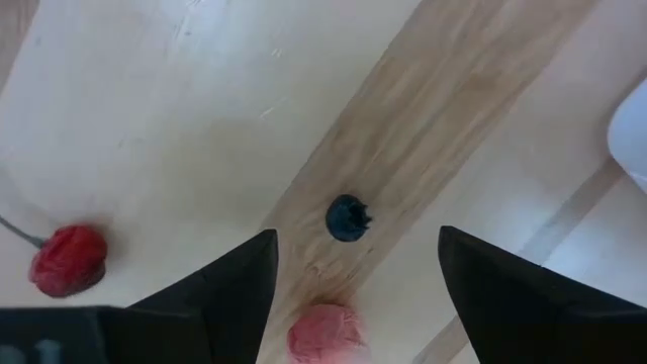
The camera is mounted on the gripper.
[request] What's the sideways correction so the jaws line up with the red strawberry at (x=68, y=267)?
[A] 0.092 m left
[B] 0.092 m right
[reply] A
[request] In the end effector frame, what up/down move lines me up with the red strawberry at (x=68, y=267)?
[reply] 0.004 m down
